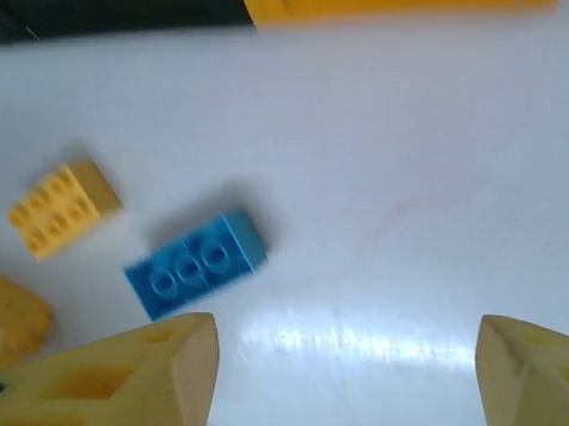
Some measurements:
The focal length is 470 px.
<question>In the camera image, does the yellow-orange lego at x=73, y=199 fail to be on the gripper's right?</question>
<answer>Yes.</answer>
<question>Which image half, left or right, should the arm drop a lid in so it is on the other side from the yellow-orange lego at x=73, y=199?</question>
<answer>Right.</answer>
